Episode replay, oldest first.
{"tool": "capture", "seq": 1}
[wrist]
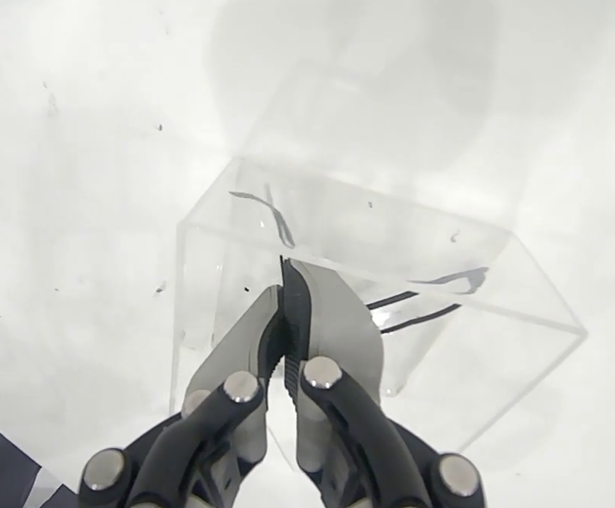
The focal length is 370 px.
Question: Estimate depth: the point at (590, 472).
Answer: 18.0 cm

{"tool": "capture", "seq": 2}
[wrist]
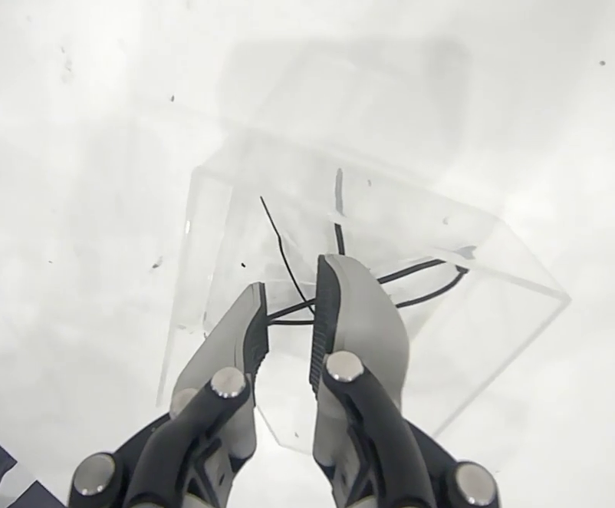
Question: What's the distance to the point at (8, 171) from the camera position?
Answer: 12.6 cm

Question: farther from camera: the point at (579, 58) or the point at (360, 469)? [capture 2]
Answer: the point at (579, 58)

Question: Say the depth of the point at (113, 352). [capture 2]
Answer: 17.0 cm

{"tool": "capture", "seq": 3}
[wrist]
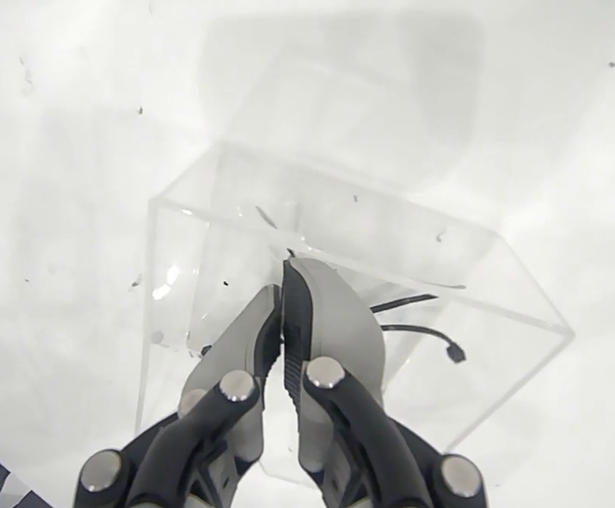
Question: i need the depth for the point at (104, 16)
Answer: 9.0 cm

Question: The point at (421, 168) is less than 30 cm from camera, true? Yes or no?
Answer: yes

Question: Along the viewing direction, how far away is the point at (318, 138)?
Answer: 10.3 cm

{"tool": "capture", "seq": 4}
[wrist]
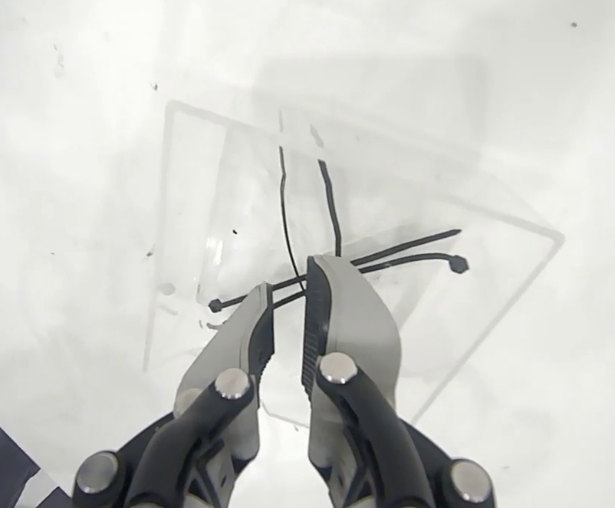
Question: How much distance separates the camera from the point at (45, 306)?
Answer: 16.9 cm

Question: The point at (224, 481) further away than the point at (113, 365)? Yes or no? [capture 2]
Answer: no

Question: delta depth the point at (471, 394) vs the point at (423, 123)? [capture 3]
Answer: 4.9 cm

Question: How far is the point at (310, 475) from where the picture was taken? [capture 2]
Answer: 20.6 cm

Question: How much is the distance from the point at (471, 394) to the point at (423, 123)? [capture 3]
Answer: 10.8 cm

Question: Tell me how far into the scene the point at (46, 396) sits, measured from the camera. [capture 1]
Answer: 19.4 cm

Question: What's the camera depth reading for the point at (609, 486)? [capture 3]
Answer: 17.6 cm

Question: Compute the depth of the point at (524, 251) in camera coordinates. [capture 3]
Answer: 11.6 cm

